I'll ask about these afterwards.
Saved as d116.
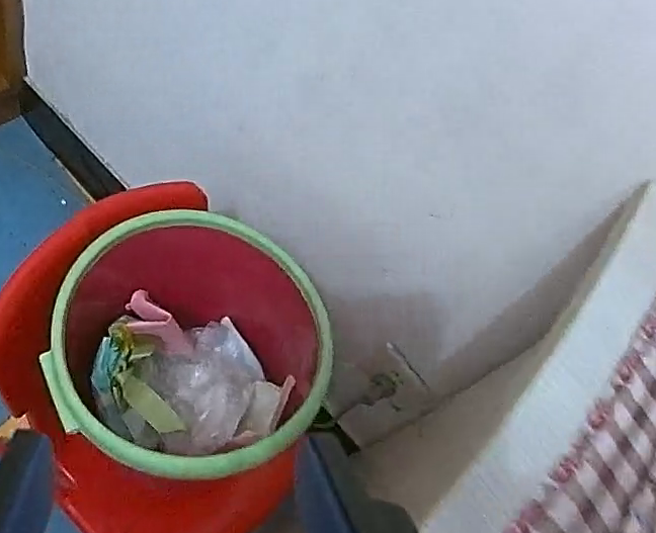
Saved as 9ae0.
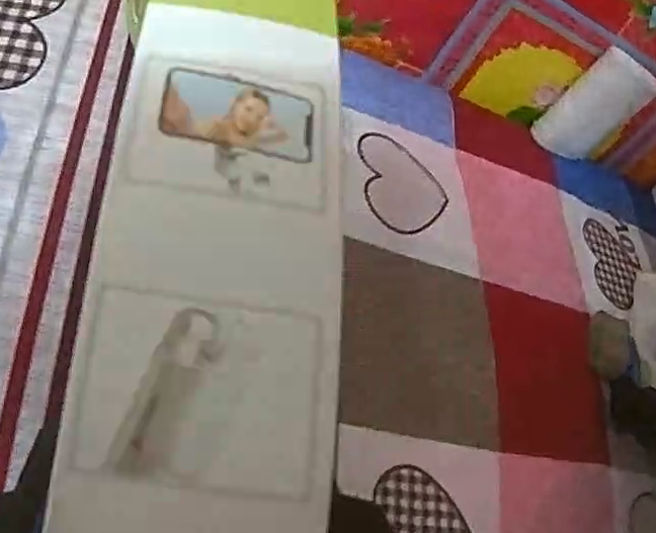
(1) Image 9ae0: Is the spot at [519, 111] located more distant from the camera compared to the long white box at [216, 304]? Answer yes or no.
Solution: Yes
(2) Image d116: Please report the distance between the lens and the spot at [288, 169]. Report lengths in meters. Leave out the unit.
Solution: 0.710
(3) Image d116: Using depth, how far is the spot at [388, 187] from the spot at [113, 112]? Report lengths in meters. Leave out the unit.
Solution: 0.497
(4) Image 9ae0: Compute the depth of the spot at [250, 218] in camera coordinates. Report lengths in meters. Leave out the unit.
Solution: 0.103
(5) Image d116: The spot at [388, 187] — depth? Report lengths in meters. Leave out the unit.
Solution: 0.624
